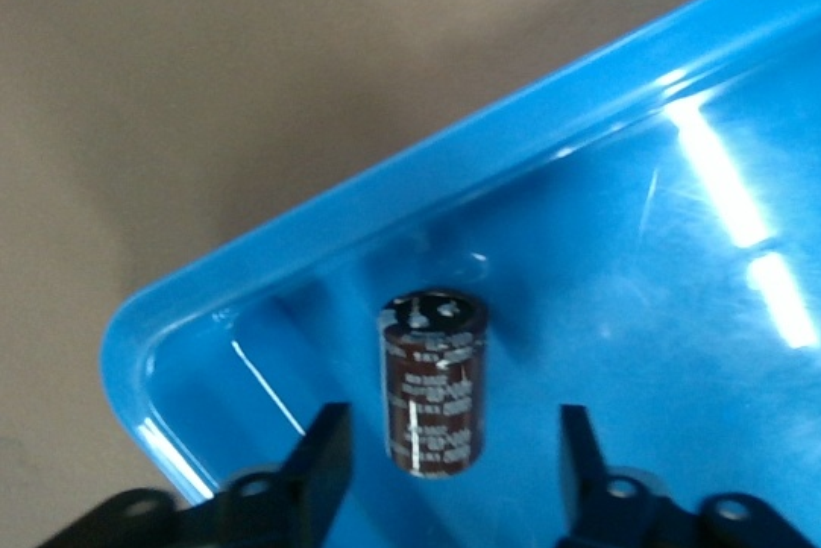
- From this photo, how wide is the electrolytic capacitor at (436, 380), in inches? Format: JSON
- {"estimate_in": 1.0}
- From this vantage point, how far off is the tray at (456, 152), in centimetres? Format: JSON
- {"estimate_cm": 12.2}
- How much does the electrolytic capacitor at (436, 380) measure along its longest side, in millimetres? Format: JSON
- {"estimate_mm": 48}
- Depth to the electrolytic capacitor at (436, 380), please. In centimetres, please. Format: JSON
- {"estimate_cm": 14.2}
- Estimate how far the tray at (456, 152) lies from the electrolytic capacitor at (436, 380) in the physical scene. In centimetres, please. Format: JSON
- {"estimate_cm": 5.6}
